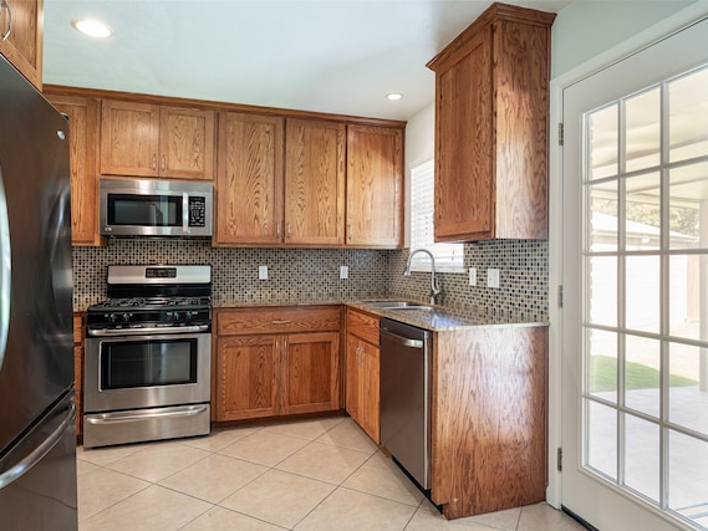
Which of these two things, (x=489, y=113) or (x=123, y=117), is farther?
(x=123, y=117)

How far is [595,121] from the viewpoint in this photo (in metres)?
1.96

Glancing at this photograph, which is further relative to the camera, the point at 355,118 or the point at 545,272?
the point at 355,118

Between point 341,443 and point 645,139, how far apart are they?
8.03 ft

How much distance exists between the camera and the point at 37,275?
4.22 feet

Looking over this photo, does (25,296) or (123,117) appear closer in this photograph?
(25,296)

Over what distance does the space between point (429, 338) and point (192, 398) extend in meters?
1.89

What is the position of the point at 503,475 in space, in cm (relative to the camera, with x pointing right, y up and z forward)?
(72, -101, 214)

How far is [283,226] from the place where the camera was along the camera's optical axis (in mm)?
3550

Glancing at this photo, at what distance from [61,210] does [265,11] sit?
1317 millimetres

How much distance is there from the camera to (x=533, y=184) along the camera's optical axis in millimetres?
2186

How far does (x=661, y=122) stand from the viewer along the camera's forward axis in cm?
164

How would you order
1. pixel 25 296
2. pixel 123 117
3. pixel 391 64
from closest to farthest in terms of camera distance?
pixel 25 296 < pixel 391 64 < pixel 123 117

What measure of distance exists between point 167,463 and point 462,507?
1.74 meters

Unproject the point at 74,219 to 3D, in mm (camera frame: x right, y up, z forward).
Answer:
(-1949, 321, 3173)

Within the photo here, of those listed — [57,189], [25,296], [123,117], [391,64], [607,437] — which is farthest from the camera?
[123,117]

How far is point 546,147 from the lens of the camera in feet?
7.23

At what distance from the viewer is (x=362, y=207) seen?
3.74 meters

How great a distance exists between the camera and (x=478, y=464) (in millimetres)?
2119

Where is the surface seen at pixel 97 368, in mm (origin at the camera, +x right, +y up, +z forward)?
(-1672, -674, 2969)

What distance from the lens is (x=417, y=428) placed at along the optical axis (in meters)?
2.21

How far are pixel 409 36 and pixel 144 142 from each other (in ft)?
6.66

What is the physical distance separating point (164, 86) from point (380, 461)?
2816 mm
